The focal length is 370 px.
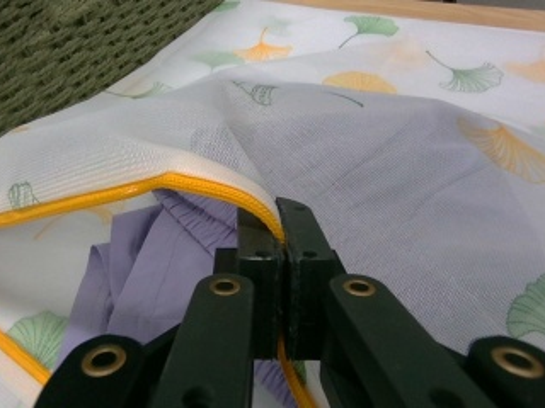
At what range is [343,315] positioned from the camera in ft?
0.217

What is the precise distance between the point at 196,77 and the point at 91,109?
9.3 cm

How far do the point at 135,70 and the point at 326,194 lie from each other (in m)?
0.225

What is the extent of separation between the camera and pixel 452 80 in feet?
0.966

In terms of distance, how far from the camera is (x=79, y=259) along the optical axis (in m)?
0.203

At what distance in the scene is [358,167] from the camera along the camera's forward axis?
0.735ft

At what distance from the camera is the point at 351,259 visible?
19.5cm

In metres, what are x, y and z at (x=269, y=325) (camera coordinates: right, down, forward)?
(-0.001, 0.026, 0.081)

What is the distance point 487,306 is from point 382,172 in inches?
3.43

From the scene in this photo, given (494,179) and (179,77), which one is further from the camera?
(179,77)

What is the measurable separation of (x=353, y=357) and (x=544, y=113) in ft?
0.904

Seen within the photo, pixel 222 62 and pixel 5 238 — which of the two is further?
pixel 222 62

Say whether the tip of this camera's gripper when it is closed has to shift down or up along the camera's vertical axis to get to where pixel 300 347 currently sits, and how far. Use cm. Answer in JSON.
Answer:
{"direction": "down", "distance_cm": 2.5}

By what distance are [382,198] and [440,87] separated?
129mm

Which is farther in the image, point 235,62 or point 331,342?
point 235,62

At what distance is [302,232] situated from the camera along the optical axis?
9.1cm

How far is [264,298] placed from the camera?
0.266ft

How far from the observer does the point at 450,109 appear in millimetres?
259

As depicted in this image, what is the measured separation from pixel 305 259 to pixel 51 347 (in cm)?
15.8

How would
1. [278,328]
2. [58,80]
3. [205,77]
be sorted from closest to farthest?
[278,328] < [58,80] < [205,77]

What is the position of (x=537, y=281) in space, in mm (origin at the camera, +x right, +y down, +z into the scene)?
(123, 36, 184)

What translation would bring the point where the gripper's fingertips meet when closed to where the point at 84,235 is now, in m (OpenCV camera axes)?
(-0.112, 0.013, 0.101)

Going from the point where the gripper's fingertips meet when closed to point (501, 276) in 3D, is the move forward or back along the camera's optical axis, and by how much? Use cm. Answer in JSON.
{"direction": "forward", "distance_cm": 7.4}

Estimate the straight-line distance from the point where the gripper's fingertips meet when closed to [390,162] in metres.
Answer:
0.138

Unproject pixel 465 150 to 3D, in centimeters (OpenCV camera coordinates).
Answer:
(11.8, -3.3, 23.8)

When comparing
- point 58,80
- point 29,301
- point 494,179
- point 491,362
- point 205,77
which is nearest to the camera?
point 491,362

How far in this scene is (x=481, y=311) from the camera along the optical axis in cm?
17.6
